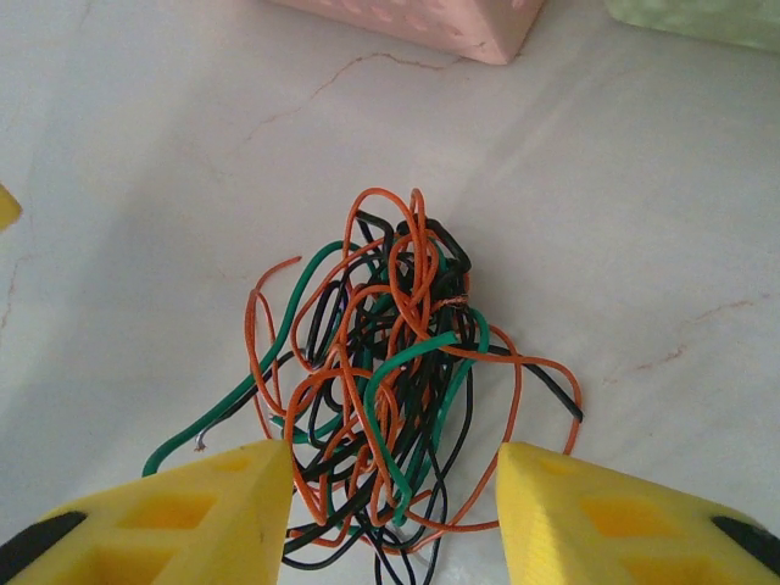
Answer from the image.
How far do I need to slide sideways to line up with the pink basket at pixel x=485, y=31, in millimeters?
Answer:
right by 27 millimetres
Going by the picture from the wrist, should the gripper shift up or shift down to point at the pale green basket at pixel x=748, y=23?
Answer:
up
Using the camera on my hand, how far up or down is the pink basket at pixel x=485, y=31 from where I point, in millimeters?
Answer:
up by 78 millimetres
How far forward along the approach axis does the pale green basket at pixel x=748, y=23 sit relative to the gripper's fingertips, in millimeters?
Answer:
~67 millimetres
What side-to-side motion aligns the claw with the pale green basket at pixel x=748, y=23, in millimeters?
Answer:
right by 87 millimetres
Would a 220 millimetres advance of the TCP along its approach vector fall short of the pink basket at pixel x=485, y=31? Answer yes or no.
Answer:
no
